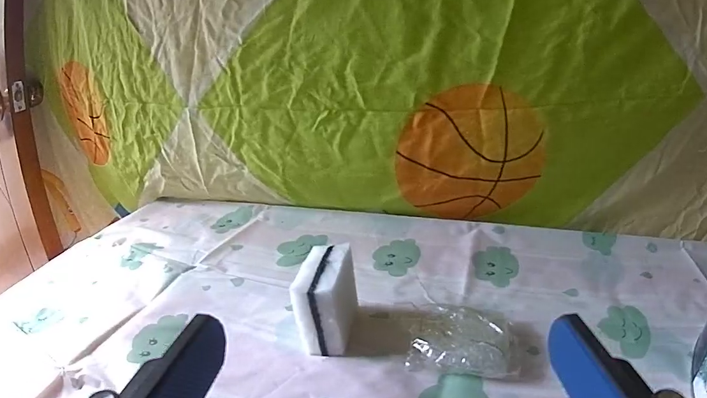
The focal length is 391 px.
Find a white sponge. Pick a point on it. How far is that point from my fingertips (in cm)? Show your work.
Where the fingertips would meet: at (385, 308), depth ≈ 13.1 cm
White sponge: at (324, 300), depth ≈ 22.2 cm
Forward = object depth − fingertip depth = 22.2 − 13.1 = 9.1 cm
Right of the fingertips ≈ -3.6 cm
Down from the fingertips ≈ 2.0 cm
Straight-line distance = √(forward² + right² + down²) = √(9.1² + (-3.6)² + 2.0²) = 10.0 cm
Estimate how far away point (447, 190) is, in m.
0.39
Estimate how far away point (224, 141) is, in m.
0.42
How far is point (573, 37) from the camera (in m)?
0.29
